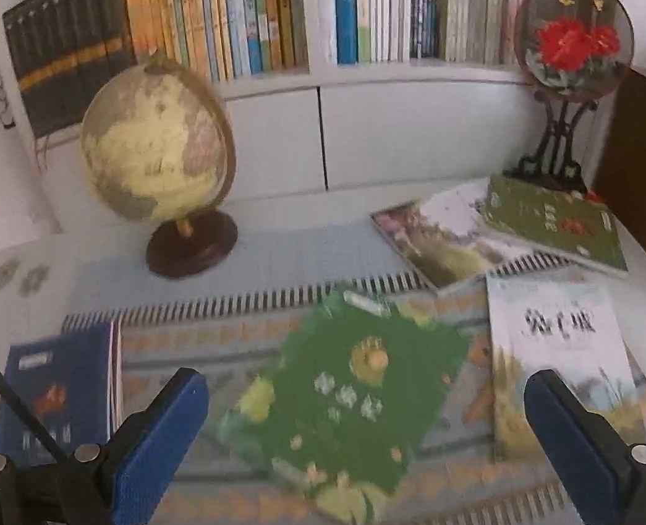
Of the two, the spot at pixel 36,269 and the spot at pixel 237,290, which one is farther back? the spot at pixel 36,269
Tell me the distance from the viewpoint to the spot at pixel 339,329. 387 mm
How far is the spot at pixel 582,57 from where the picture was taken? 400 mm
